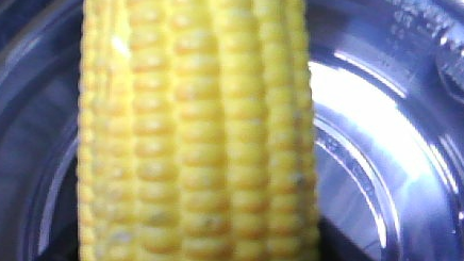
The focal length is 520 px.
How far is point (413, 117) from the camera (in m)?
0.229
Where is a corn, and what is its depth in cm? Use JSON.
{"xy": [198, 232], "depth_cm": 7.8}
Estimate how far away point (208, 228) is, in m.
0.078
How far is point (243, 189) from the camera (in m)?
0.081
